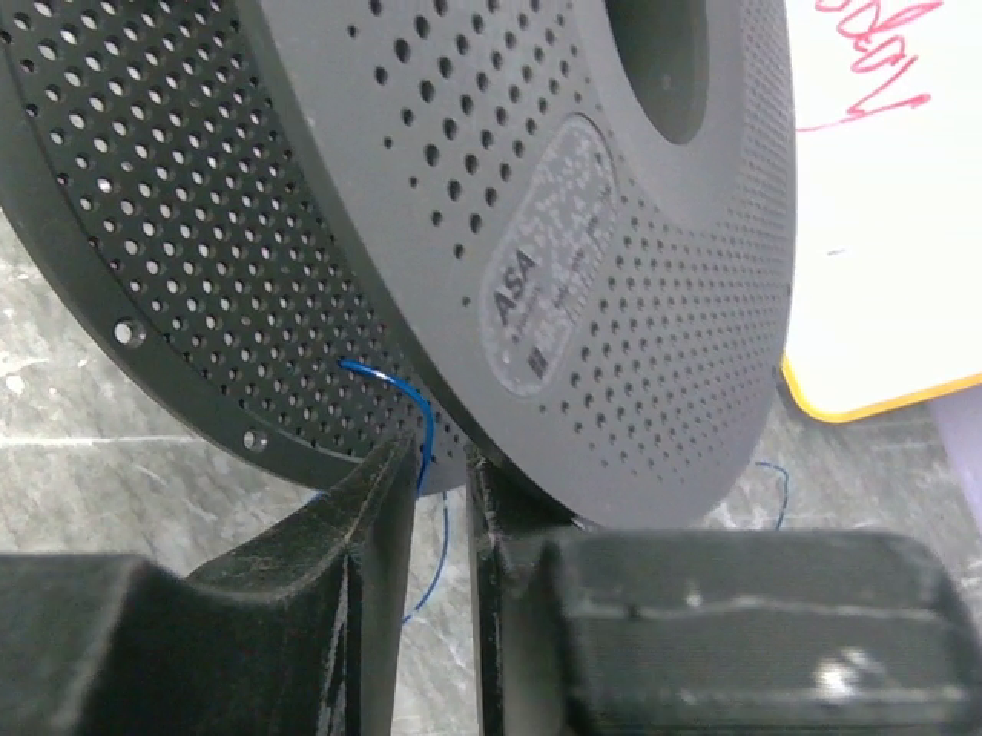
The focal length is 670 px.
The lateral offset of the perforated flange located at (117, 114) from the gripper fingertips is 4.9 cm left.
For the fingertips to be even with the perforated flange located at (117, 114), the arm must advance 1.5 cm.
